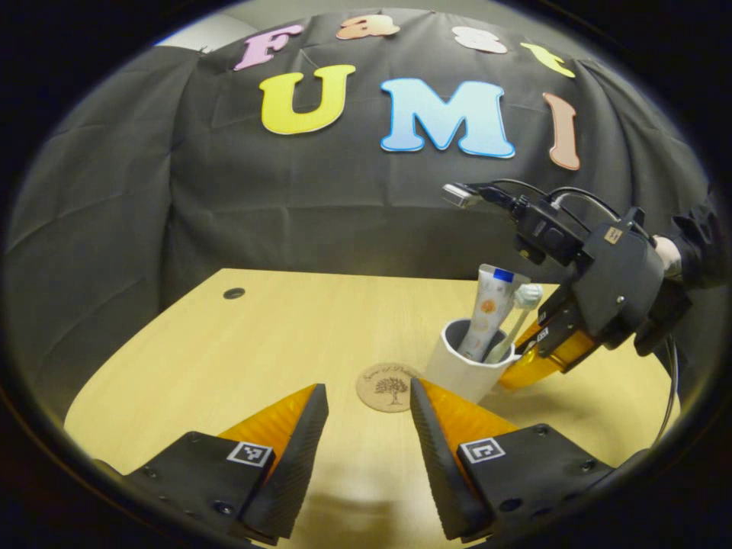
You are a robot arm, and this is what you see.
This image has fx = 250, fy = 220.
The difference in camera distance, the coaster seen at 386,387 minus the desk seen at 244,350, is -6.5 cm.
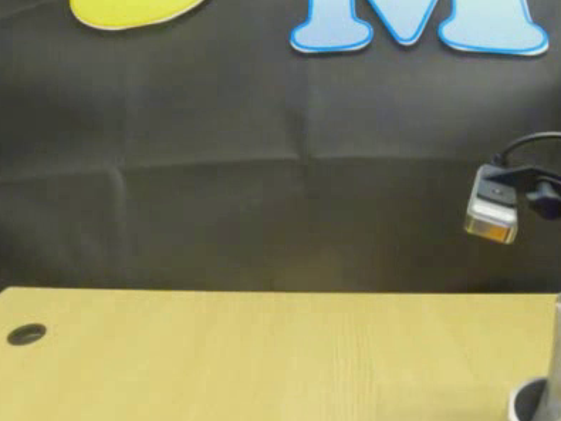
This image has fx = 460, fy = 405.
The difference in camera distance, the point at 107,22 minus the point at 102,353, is 23.2 cm.
